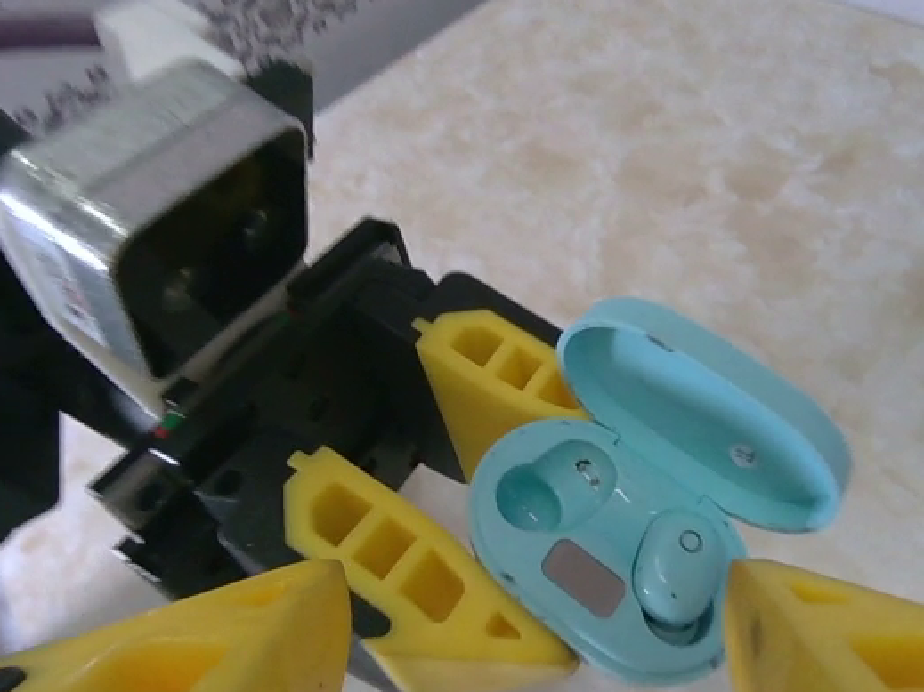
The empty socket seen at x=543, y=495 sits 5.0 centimetres from the gripper's fingertips.
